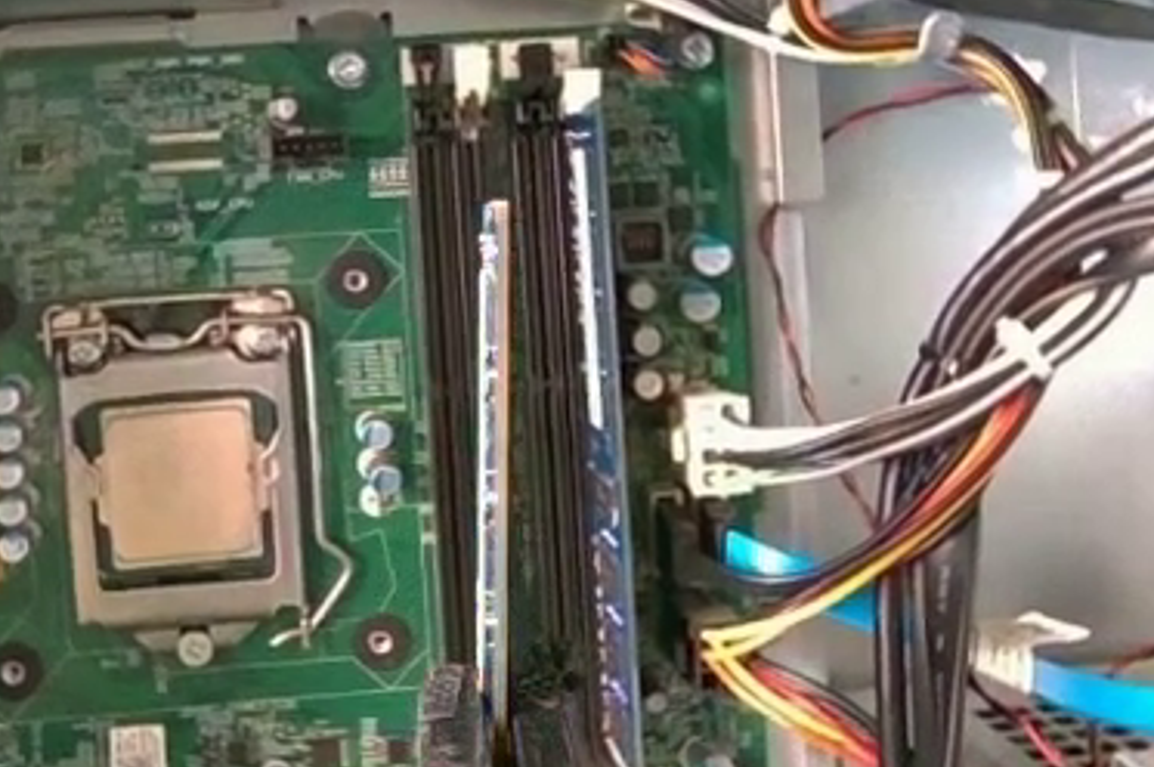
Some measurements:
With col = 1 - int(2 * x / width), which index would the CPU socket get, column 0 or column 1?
column 1

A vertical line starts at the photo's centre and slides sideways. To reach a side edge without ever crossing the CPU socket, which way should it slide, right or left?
right

